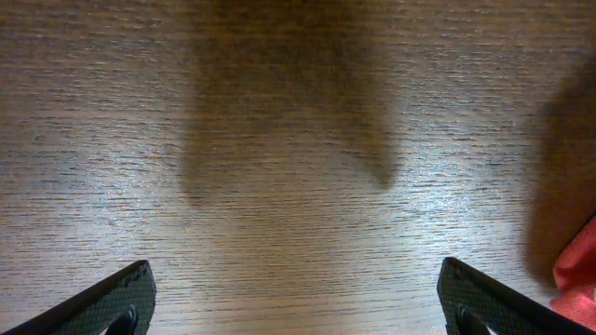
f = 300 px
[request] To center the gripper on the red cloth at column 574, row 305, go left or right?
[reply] right
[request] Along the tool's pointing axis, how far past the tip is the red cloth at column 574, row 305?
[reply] roughly 1.7 centimeters
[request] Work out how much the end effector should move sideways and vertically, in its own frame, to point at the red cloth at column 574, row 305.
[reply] right 11.6 centimeters; down 3.5 centimeters
